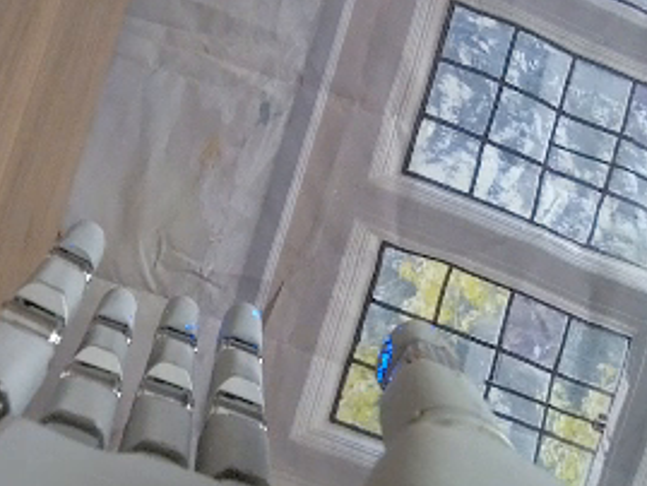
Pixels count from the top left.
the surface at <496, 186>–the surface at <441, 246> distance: 8.0 cm
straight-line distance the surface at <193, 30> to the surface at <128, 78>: 7.7 cm
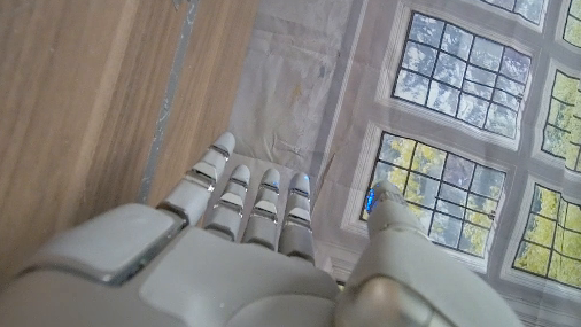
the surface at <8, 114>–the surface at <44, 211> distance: 5.1 cm
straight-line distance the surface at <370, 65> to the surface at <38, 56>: 51.5 cm
